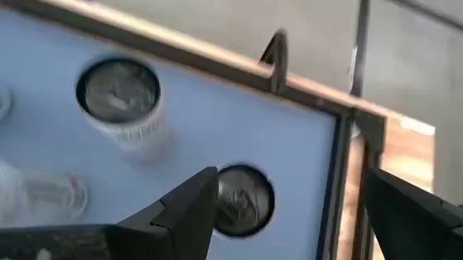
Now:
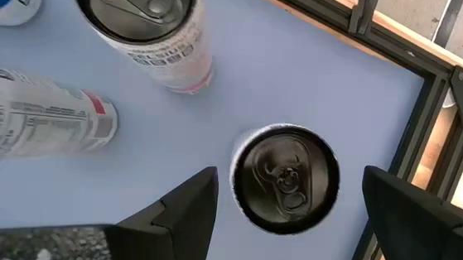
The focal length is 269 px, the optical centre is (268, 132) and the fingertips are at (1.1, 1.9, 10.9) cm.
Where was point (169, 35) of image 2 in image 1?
[143, 117]
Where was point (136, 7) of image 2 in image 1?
[119, 100]
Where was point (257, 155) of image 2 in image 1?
[221, 186]
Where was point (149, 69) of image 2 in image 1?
[125, 143]
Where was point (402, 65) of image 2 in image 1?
[317, 110]
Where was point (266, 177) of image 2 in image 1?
[225, 200]
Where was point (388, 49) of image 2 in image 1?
[303, 100]
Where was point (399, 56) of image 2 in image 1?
[313, 105]
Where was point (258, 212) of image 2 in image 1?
[222, 225]
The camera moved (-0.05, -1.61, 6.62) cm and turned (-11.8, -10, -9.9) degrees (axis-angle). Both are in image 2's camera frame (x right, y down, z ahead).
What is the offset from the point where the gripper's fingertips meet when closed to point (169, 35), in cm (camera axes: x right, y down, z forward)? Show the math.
Match in image 1: (143, 117)
Lens distortion: small
Without the rotation = (143, 117) rotated by (11.8, 10, 9.9) degrees = (201, 46)
Parallax in x = 201 - 169 = 32 px
Pixels from centre = 201 - 268 = -67 px
Depth = (focal length × move right - pixels from centre × move ahead) / parallax = (269 × (-0.05) - (-67) × 6.62) / 32 = (-13.45 - (-443.54)) / 32 = 430.09 / 32 = 13.4 cm
Right of the camera = (x - centre x) × depth / focal length = (169 - 268) × 13.4 / 269 = -4.9 cm
Down from the camera = (y - centre y) × depth / focal length = (35 - 132) × 13.4 / 269 = -4.8 cm
From the fingertips = (right, down, depth) - fingertips = (-4.9, -4.8, 13.4) - (1.1, 1.9, 10.9) = (-6.0, -6.7, 2.5) cm
Would closing now pinch that exact spot? no
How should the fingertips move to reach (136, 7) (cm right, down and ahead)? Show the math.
Match in image 1: (119, 100)
Lens distortion: small
Without the rotation = (119, 100) rotated by (11.8, 10, 9.9) degrees = (181, 25)
Parallax in x = 181 - 136 = 45 px
Pixels from centre = 181 - 268 = -87 px
Depth = (focal length × move right - pixels from centre × move ahead) / parallax = (269 × (-0.05) - (-87) × 6.62) / 45 = (-13.45 - (-575.94)) / 45 = 562.49 / 45 = 12.5 cm
Right of the camera = (x - centre x) × depth / focal length = (136 - 268) × 12.5 / 269 = -6.1 cm
Down from the camera = (y - centre y) × depth / focal length = (7 - 132) × 12.5 / 269 = -5.8 cm
From the fingertips = (right, down, depth) - fingertips = (-6.1, -5.8, 12.5) - (1.1, 1.9, 10.9) = (-7.2, -7.7, 1.6) cm
Would closing now pinch that exact spot? no
